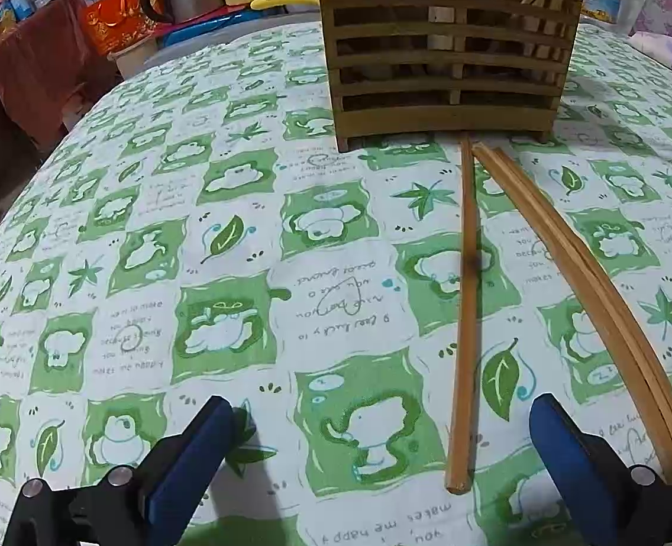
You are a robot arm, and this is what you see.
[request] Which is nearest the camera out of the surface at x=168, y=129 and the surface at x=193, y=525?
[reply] surface at x=193, y=525
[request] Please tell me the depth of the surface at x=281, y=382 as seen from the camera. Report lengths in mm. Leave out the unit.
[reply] 120
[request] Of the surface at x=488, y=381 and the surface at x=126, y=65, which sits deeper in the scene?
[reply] surface at x=126, y=65
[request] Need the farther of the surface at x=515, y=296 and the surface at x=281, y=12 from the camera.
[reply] surface at x=281, y=12
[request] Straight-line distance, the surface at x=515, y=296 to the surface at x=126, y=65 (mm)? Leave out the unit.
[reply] 2060
